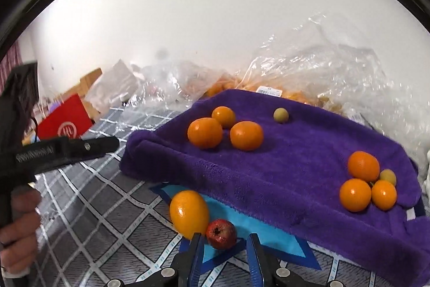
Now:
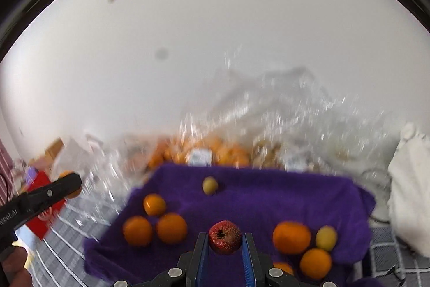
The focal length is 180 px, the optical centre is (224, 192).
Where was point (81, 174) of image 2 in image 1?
[125, 96]
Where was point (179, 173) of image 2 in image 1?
[249, 98]
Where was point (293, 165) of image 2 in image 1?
[355, 120]
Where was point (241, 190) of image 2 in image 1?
[310, 126]
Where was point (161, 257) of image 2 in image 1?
[229, 160]
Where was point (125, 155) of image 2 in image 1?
[187, 76]
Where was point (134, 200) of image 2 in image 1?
[200, 108]
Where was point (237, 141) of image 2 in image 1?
[303, 90]
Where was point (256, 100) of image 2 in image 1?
[326, 62]
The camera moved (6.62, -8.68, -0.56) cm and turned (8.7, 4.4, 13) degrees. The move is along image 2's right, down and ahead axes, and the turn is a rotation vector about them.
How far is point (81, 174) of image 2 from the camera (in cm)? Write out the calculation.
Same point in image 1: (125, 96)
Lens distortion: too large to triangulate
Depth by eye ~ 41.6 cm
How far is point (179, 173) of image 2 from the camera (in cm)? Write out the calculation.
Same point in image 1: (249, 98)
Lens distortion: too large to triangulate
Depth by eye ~ 30.7 cm
